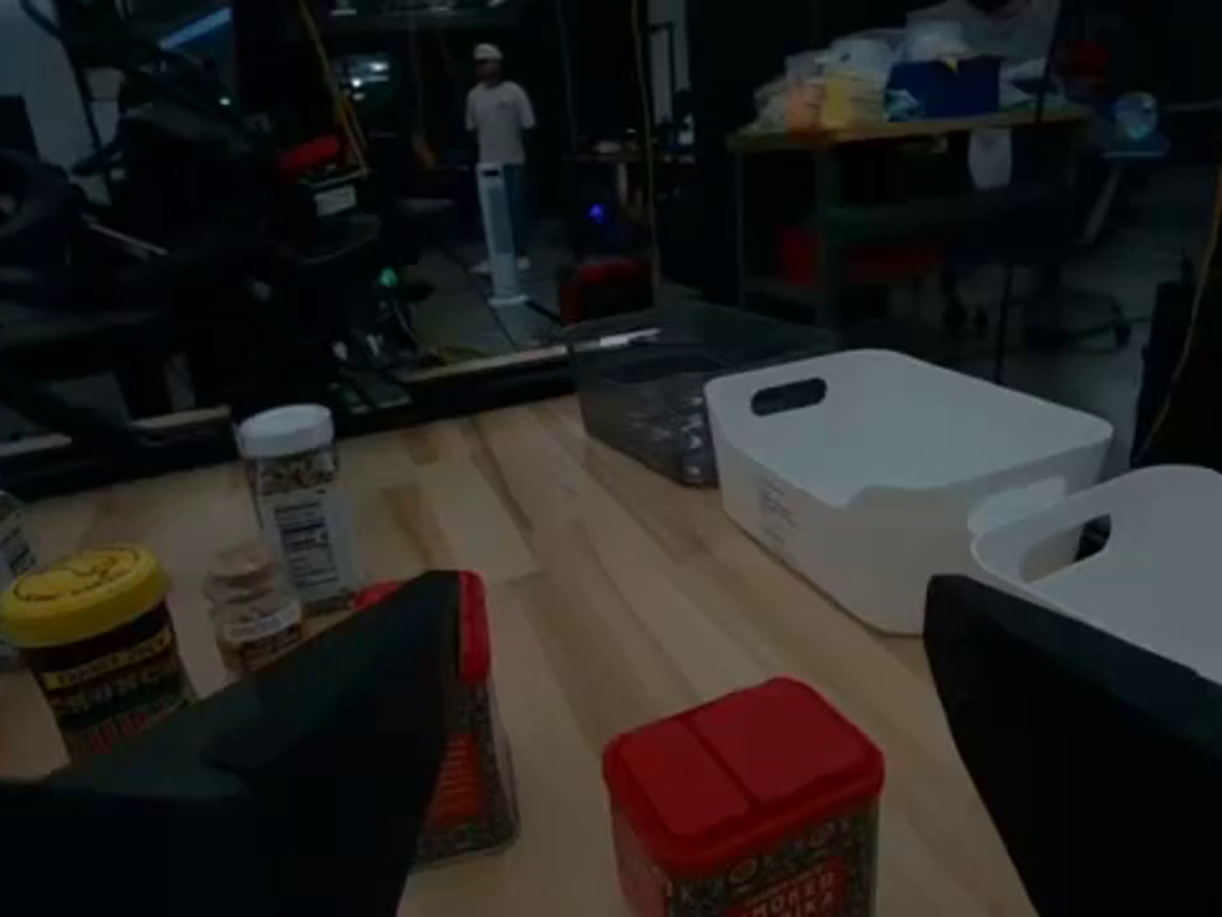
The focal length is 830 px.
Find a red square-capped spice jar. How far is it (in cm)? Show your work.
Location: (742, 780)
Opposite edges: (612, 797), (879, 797)
Apparent size = 879 - 612 = 267 px
Physical size: about 6.6 cm
Depth = focal length * physical size / apparent size = 830 * 6.6 / 267 = 20.5 cm
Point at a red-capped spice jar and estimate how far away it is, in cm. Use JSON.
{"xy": [472, 826], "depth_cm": 28.3}
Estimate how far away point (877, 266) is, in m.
3.214
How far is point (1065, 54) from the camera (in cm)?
335.9
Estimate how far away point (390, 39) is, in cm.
435.5
